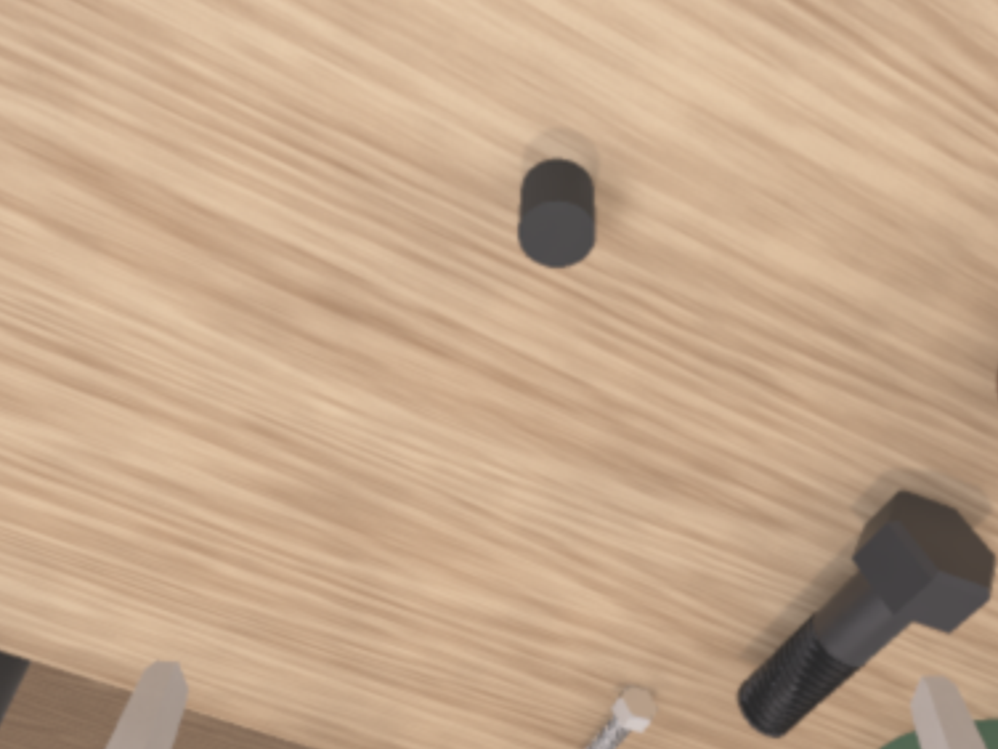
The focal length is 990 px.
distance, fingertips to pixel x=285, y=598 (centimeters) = 22.0
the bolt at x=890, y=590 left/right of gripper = right
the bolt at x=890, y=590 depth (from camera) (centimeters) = 25.9
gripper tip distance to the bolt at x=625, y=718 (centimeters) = 23.4
